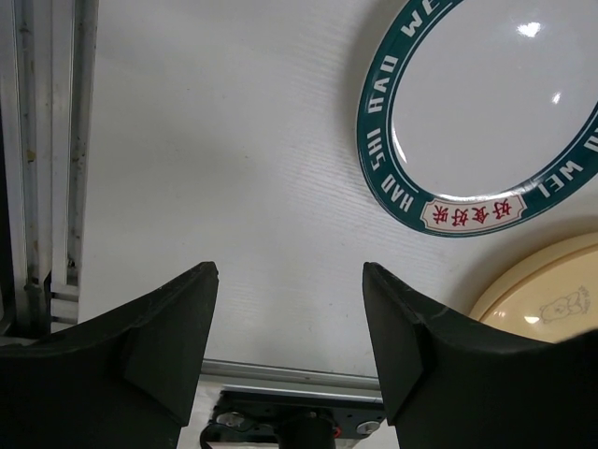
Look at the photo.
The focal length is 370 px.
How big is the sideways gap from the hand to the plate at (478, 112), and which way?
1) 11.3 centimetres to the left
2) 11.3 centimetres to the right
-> 2
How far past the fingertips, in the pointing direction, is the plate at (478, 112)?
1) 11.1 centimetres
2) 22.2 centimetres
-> 1
